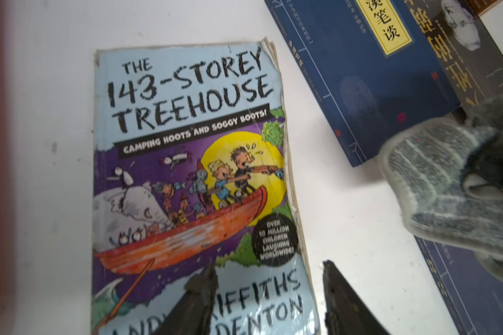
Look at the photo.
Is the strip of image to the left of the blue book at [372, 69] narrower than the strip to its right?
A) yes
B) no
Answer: B
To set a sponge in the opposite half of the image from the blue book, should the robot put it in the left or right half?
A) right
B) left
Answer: B
